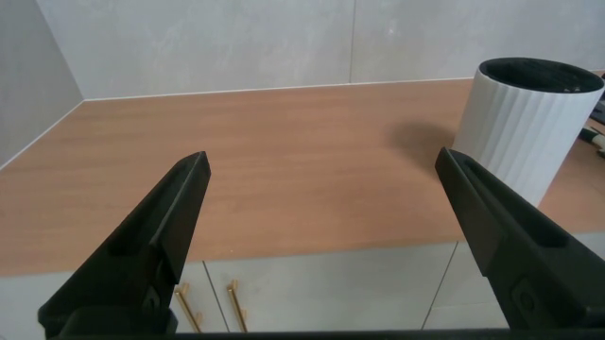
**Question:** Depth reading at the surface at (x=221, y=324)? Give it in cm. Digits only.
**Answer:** 52.6

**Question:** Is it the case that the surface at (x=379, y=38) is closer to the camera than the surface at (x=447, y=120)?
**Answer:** Nope.

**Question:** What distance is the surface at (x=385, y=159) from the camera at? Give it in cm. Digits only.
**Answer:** 58.3

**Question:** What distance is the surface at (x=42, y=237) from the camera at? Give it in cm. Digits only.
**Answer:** 45.8

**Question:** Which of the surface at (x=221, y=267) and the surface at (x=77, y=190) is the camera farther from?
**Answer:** surface at (x=77, y=190)

